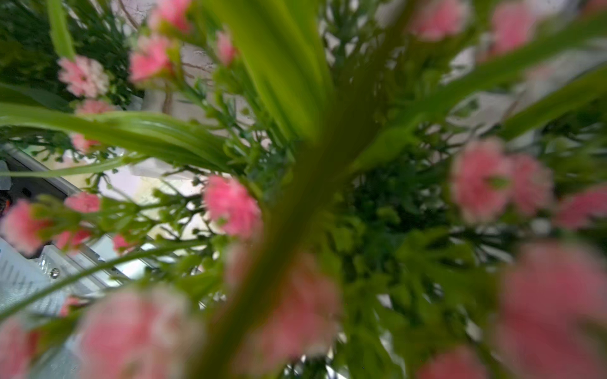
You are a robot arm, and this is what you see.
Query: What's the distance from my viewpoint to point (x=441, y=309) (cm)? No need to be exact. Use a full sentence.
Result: Measured from the camera, point (x=441, y=309) is 6 cm away.
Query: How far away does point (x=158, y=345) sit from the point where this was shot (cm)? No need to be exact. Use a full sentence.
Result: Measured from the camera, point (x=158, y=345) is 4 cm away.
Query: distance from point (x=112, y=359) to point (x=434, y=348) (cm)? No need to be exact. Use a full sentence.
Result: Point (x=112, y=359) and point (x=434, y=348) sit about 7 cm from each other.
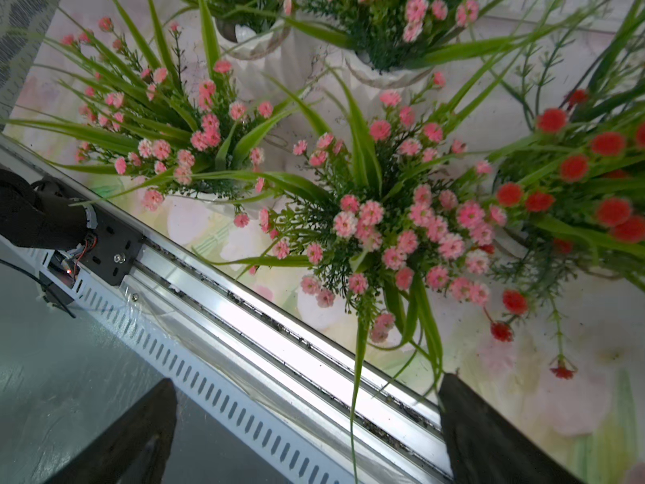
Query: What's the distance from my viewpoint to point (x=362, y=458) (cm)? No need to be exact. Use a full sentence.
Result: Measured from the camera, point (x=362, y=458) is 26 cm away.
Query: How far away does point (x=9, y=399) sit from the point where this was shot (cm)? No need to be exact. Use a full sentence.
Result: Measured from the camera, point (x=9, y=399) is 34 cm away.
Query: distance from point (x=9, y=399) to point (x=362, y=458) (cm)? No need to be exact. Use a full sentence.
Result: Point (x=9, y=399) and point (x=362, y=458) sit about 46 cm from each other.
